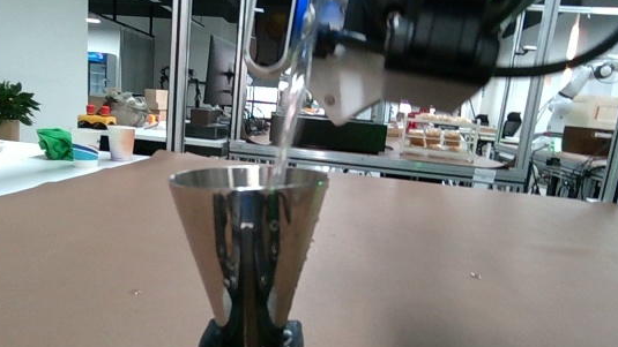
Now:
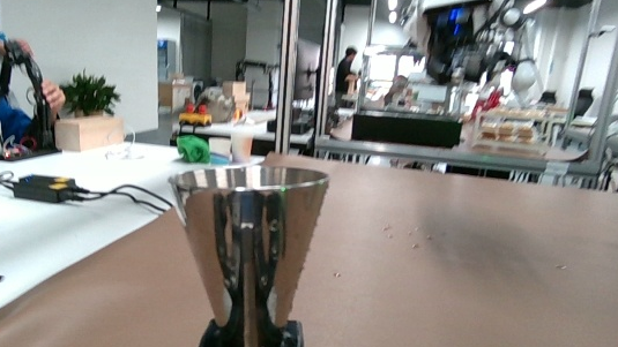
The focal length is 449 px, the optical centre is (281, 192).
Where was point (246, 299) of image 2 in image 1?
moved
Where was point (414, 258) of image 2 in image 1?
hidden
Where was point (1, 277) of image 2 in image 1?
out of view
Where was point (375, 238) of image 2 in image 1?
hidden
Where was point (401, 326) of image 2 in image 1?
out of view
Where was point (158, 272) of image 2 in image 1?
out of view
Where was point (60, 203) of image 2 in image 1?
out of view
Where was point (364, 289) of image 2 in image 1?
[164, 313]
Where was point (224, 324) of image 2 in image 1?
on the gripper
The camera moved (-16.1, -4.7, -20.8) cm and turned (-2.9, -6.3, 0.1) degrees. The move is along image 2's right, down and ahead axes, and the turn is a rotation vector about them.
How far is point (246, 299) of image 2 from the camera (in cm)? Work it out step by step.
In image 1: it moved, so can't triangulate
Depth by eye ≈ 11.8 cm
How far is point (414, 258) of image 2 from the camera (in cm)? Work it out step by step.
In image 1: hidden, so can't triangulate
Depth by eye ≈ 69.7 cm
